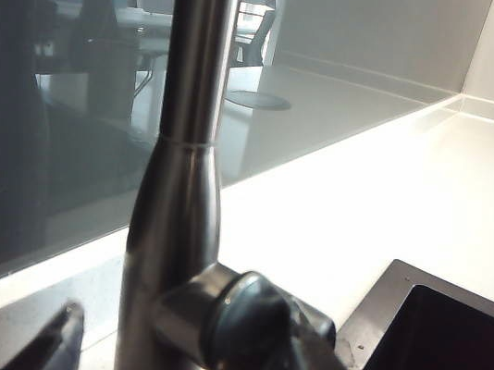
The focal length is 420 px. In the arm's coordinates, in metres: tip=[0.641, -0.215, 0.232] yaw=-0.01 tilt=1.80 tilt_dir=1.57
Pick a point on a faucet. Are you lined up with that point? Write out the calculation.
Faucet: pixel (262, 332)
Going straight down, the gripper lands at: (182, 317)
Gap right in the image ≈ 0.019 m
Gap up in the image ≈ 0.000 m
Image right, in the arm's axes = (cos(yaw), sin(yaw)) = (cos(-0.01), sin(-0.01)) = (1.000, -0.010)
Image up, in the arm's axes = (-sin(yaw), cos(yaw)) = (0.010, 1.000)
Move = gap right × image right + gap up × image up = 0.019 × (1.000, -0.010) + 0.000 × (0.010, 1.000) = (0.019, 0.000) m
Goal = tip + move = (0.641, -0.215) + (0.019, 0.000) = (0.660, -0.215) m
Length of the move = √(0.019² + 0.000²) = 0.019 m
Lined up (within 0.02 m)? 0.019 < 0.02, so yes
